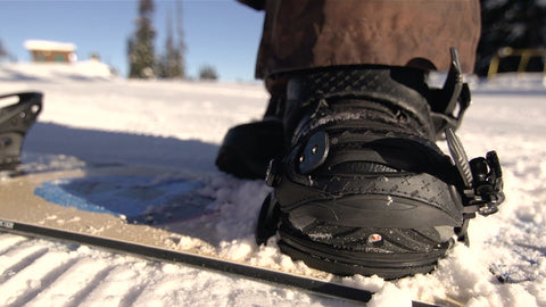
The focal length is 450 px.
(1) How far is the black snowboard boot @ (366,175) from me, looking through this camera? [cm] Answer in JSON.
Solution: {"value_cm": 33.8}
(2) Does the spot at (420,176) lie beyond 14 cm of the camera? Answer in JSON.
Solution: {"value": true}
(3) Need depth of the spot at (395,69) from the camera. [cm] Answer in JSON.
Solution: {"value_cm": 42.3}
